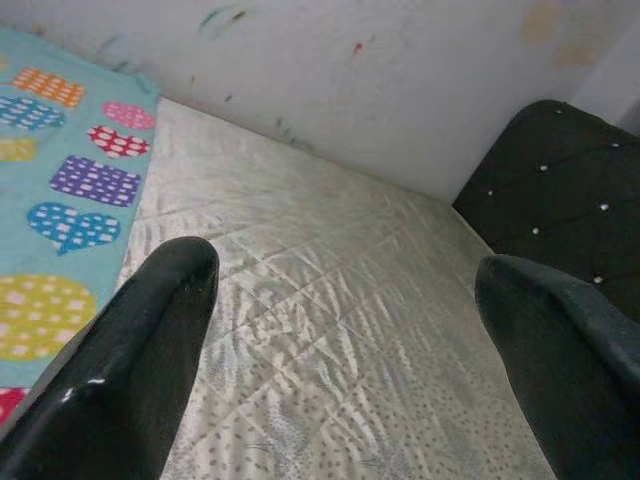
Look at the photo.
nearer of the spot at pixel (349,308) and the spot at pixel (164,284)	spot at pixel (164,284)
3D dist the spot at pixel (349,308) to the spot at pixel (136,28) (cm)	94.7
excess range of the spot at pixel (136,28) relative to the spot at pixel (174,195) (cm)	29.5
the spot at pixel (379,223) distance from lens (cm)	117.1
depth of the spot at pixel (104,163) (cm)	75.5
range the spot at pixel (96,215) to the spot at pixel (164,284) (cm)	64.8
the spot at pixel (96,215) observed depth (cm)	63.0
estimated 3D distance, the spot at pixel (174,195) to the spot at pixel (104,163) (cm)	13.7
